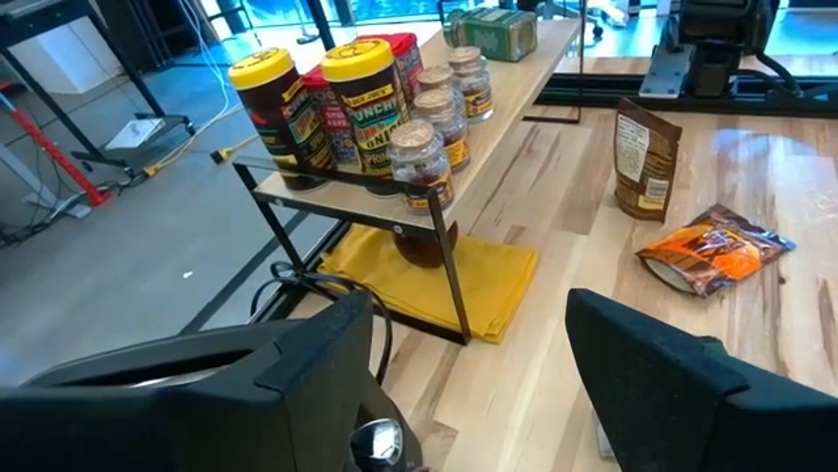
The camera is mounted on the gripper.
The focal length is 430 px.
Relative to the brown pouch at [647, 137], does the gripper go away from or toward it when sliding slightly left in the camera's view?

away from

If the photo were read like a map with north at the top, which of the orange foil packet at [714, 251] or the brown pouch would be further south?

the orange foil packet

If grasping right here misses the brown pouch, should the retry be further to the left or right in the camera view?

right

